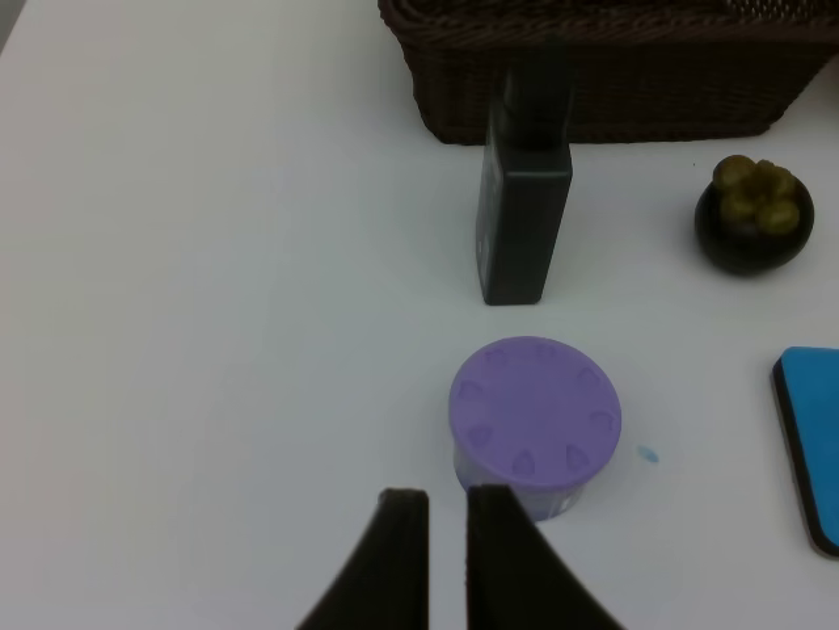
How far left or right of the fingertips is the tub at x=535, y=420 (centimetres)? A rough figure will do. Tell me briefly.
Best guess: 5 cm right.
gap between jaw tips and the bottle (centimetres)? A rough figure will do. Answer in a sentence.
The fingertips are 28 cm from the bottle.
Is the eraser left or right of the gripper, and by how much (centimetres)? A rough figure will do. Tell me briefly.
19 cm right, more or less.
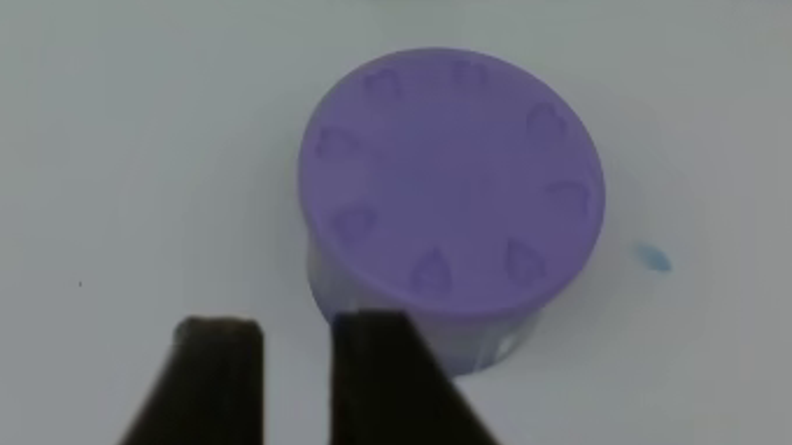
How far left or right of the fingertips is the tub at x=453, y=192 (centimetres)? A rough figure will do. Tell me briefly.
Best guess: 5 cm right.
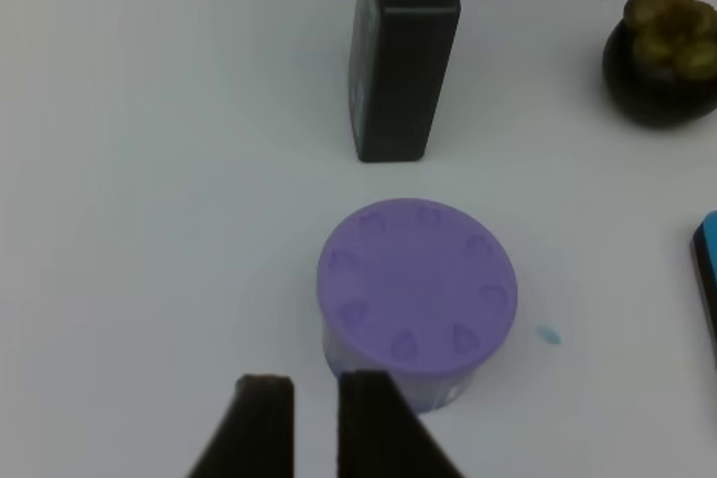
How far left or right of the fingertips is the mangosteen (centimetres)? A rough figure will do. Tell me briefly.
Best guess: 17 cm right.
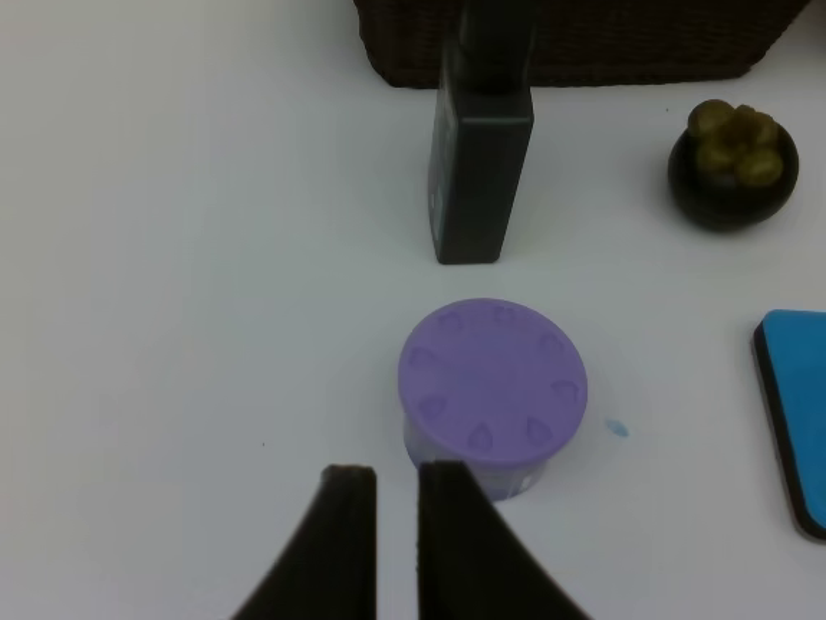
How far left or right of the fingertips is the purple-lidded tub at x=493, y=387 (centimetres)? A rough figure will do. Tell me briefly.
Best guess: 5 cm right.
